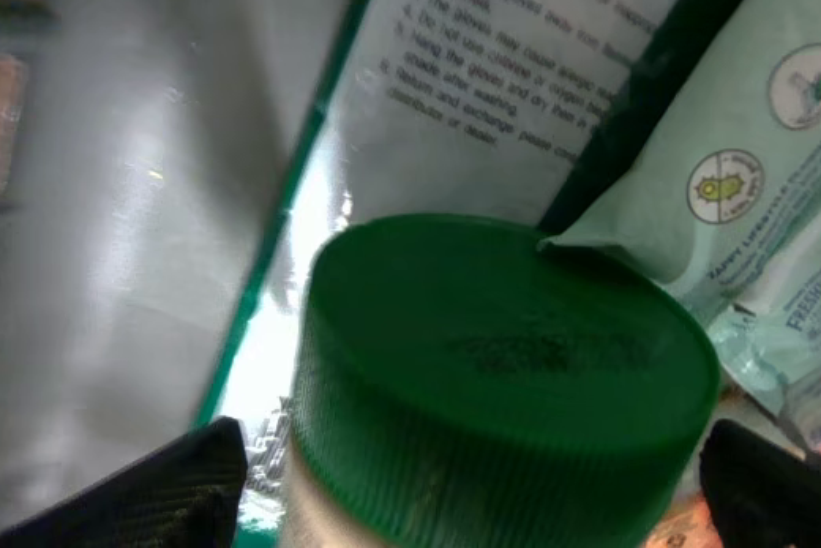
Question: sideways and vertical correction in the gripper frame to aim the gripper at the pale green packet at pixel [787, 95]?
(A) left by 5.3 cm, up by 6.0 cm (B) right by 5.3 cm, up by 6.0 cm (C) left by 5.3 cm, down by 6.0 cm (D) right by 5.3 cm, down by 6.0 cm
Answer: B

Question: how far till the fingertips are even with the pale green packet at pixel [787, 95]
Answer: 1.6 cm

